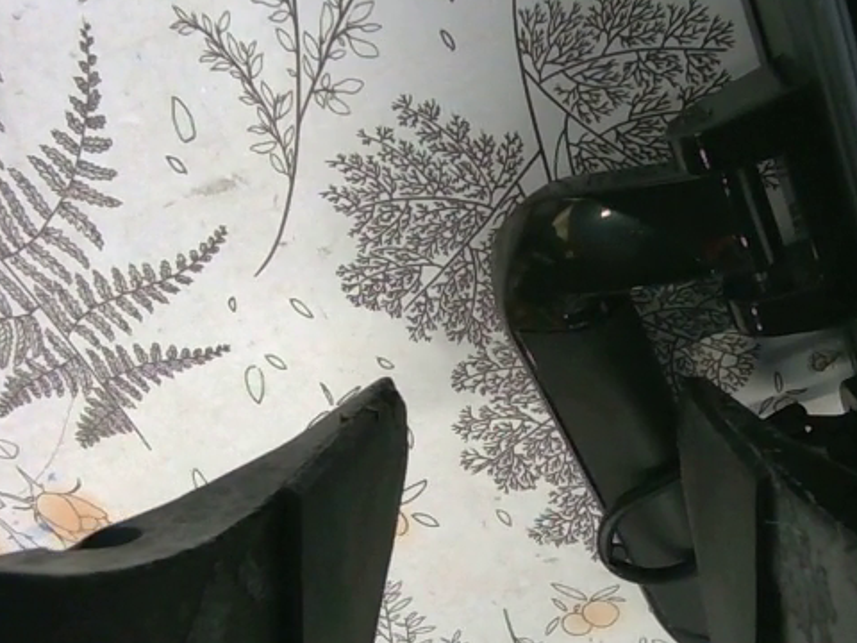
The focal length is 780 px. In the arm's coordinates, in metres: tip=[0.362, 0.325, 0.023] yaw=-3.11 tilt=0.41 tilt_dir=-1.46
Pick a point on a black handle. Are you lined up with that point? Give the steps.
Black handle: at (593, 320)
Where the gripper would land: (540, 387)
Gap right in the picture ≈ 0.011 m
Gap up in the picture ≈ 0.019 m
Picture right, in the arm's axes = (cos(yaw), sin(yaw)) = (cos(-3.11), sin(-3.11)) = (-1.000, -0.032)
Picture up, in the arm's axes = (-sin(yaw), cos(yaw)) = (0.032, -1.000)
Move = gap right · picture right + gap up · picture up = 0.011 · (-1.000, -0.032) + 0.019 · (0.032, -1.000) = (-0.010, -0.019) m
New position = tip + move = (0.362, 0.325) + (-0.010, -0.019) = (0.352, 0.306) m
Distance to move = √((-0.010)² + (-0.019)²) = 0.021 m
Lined up (within 0.02 m)? 0.021 ≥ 0.02, so no
